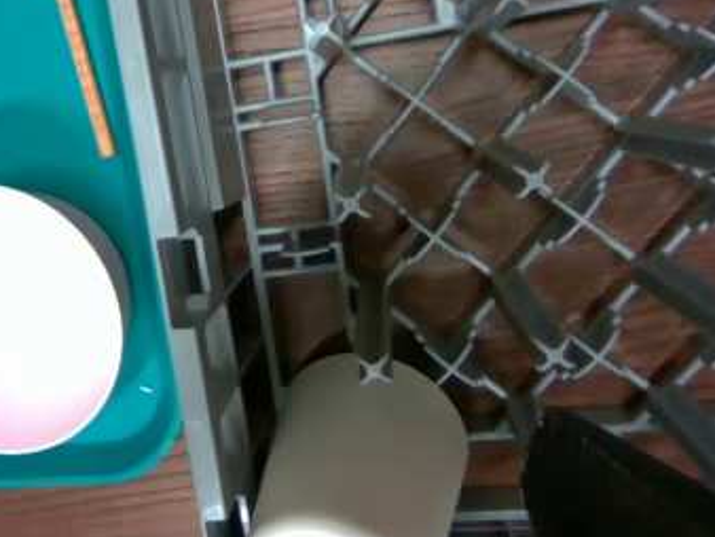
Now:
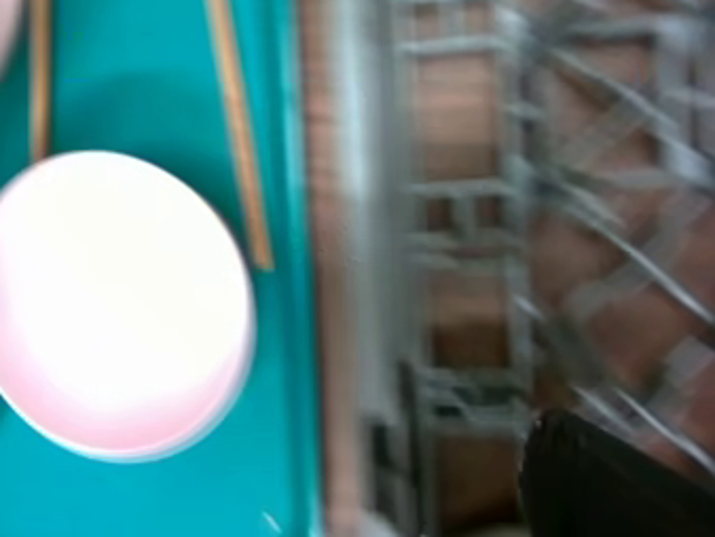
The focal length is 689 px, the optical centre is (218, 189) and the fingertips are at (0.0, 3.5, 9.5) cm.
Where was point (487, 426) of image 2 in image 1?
[314, 271]
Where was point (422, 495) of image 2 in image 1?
[264, 362]
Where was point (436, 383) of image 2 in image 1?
[266, 240]
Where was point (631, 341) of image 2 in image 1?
[431, 186]
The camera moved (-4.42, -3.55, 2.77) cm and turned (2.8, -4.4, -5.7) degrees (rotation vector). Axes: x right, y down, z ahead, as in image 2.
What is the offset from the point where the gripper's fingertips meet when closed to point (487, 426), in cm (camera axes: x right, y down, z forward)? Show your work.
In image 1: (314, 271)
Lens distortion: small
Corrected for the turn = (314, 271) rotated by (-2.8, 4.4, 5.7) degrees = (359, 319)
Disparity in x = 359 - 487 = -128 px
Pixels from centre = 359 - 218 = 141 px
Depth = (focal length * move right - pixels from centre * move ahead) / disparity = (689 * (-4.42) - 141 * 2.77) / (-128) = (-3045.38 - 390.57) / (-128) = -3435.95 / (-128) = 26.8 cm
Right of the camera = (x - centre x) * depth / focal length = (487 - 218) * 26.8 / 689 = 10.5 cm
Down from the camera = (y - centre y) * depth / focal length = (426 - 189) * 26.8 / 689 = 9.2 cm
From the fingertips = (right, down, depth) - fingertips = (10.5, 9.2, 26.8) - (0.0, 3.5, 9.5) = (10.5, 5.7, 17.3) cm
Between the fingers? no
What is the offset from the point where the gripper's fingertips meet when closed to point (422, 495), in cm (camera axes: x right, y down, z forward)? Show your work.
In image 1: (264, 362)
Lens distortion: small
Corrected for the turn = (264, 362) rotated by (-2.8, 4.4, 5.7) degrees = (299, 406)
Disparity in x = 299 - 422 = -123 px
Pixels from centre = 299 - 218 = 81 px
Depth = (focal length * move right - pixels from centre * move ahead) / disparity = (689 * (-4.42) - 81 * 2.77) / (-123) = (-3045.38 - 224.37) / (-123) = -3269.75 / (-123) = 26.6 cm
Right of the camera = (x - centre x) * depth / focal length = (422 - 218) * 26.6 / 689 = 7.9 cm
Down from the camera = (y - centre y) * depth / focal length = (495 - 189) * 26.6 / 689 = 11.8 cm
From the fingertips = (right, down, depth) - fingertips = (7.9, 11.8, 26.6) - (0.0, 3.5, 9.5) = (7.9, 8.3, 17.1) cm
Between the fingers? no
